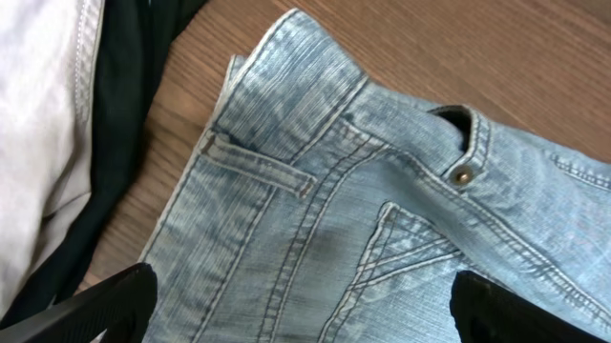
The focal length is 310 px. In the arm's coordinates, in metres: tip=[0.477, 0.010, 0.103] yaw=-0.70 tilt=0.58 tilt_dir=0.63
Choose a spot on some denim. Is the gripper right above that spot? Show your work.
Denim: pixel (323, 227)
Going straight down, the gripper lands at: (280, 244)
Gap right in the picture ~ 0.027 m
Gap up in the picture ~ 0.010 m
Picture right, in the arm's axes = (cos(yaw), sin(yaw)) = (cos(-0.70), sin(-0.70)) = (0.765, -0.644)
Picture up, in the arm's axes = (-sin(yaw), cos(yaw)) = (0.644, 0.765)
Move = gap right * picture right + gap up * picture up = 0.027 * (0.765, -0.644) + 0.010 * (0.644, 0.765) = (0.027, -0.010) m
New position = tip + move = (0.477, 0.010) + (0.027, -0.010) = (0.504, 0.000) m
Length of the move = sqrt(0.027**2 + (-0.010)**2) = 0.029 m
Lined up (within 0.02 m)? 0.029 >= 0.02, so no
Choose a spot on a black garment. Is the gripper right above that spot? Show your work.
Black garment: pixel (143, 25)
Going straight down, the gripper lands at: (280, 244)
Gap right in the picture ~ -0.081 m
Gap up in the picture ~ 0.124 m
Picture right, in the arm's axes = (cos(yaw), sin(yaw)) = (cos(-0.70), sin(-0.70)) = (0.765, -0.644)
Picture up, in the arm's axes = (-sin(yaw), cos(yaw)) = (0.644, 0.765)
Move = gap right * picture right + gap up * picture up = -0.081 * (0.765, -0.644) + 0.124 * (0.644, 0.765) = (0.018, 0.147) m
New position = tip + move = (0.477, 0.010) + (0.018, 0.147) = (0.495, 0.157) m
Length of the move = sqrt(0.018**2 + 0.147**2) = 0.148 m
Lined up (within 0.02 m)? 0.148 >= 0.02, so no
